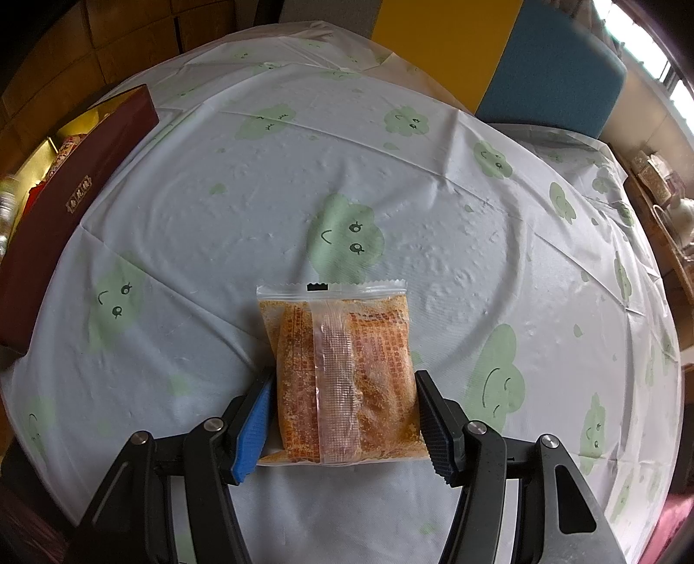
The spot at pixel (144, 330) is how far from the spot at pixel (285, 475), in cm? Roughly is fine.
10 centimetres
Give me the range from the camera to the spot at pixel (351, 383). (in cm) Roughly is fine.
10 centimetres
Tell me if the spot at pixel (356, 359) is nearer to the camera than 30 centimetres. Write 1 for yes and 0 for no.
1
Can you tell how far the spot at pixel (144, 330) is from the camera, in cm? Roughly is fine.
11 centimetres
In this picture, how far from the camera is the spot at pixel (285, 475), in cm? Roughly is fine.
10 centimetres
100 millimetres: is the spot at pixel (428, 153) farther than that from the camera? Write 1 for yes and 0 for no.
1
